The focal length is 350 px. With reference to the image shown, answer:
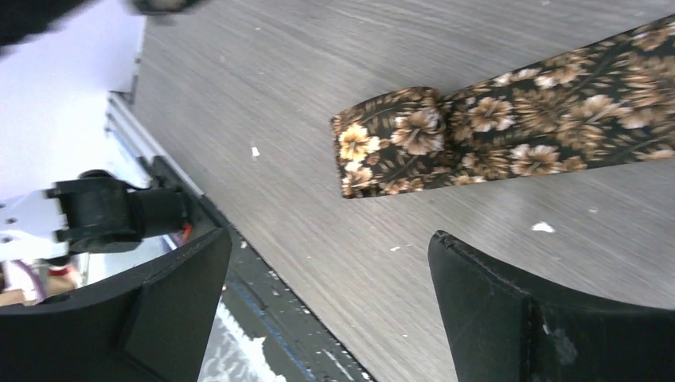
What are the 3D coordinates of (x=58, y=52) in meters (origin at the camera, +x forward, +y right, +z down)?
(0.534, -0.431, -0.225)

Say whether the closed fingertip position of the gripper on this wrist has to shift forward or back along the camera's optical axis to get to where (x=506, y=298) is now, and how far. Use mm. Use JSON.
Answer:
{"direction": "back", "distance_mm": 66}

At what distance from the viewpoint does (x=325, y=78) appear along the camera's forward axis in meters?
0.30

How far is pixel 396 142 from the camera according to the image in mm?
209

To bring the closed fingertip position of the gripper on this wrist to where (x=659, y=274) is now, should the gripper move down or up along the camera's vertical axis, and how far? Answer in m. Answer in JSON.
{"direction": "down", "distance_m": 0.023}

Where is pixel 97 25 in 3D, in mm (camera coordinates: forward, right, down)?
(545, -378, -273)

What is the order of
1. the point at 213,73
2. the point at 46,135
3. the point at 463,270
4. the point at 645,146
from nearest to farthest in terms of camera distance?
the point at 463,270, the point at 645,146, the point at 213,73, the point at 46,135

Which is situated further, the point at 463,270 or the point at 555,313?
the point at 463,270

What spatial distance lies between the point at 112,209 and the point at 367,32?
1.072 ft

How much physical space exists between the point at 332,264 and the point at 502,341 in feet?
0.79

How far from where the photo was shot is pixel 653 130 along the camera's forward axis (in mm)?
165

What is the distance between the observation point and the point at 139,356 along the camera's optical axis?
8.1cm

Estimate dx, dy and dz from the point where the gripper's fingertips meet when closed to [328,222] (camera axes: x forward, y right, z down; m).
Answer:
(0.169, -0.002, 0.007)

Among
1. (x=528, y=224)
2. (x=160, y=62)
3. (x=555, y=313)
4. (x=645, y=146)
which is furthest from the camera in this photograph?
(x=160, y=62)

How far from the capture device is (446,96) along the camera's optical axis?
233 mm

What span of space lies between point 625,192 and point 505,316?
15.3 centimetres

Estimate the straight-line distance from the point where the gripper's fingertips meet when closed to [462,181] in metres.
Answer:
0.12

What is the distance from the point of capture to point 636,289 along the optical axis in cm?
18.3

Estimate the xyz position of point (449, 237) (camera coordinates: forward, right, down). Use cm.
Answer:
(12.8, 4.3, 1.6)

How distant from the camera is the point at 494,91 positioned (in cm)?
20.8

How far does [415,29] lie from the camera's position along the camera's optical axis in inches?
9.70

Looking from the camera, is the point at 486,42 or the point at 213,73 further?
the point at 213,73

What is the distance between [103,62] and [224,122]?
347mm

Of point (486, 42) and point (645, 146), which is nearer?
point (645, 146)

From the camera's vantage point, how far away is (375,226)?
0.28 meters

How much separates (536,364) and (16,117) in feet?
2.43

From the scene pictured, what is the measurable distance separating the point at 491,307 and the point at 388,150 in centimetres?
13.3
